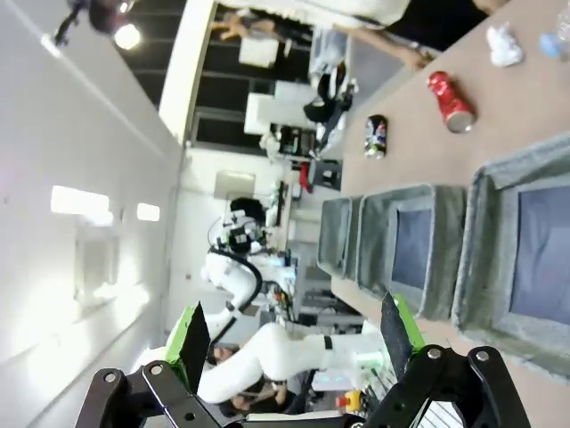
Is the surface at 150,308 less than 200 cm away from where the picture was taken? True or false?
False.
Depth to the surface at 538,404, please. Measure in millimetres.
257 mm.
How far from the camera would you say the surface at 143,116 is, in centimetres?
369.9 cm.
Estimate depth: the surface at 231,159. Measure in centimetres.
577.6 cm.
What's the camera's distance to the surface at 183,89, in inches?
207.4 in.
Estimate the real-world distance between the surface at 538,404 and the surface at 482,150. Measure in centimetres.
37.9 cm.
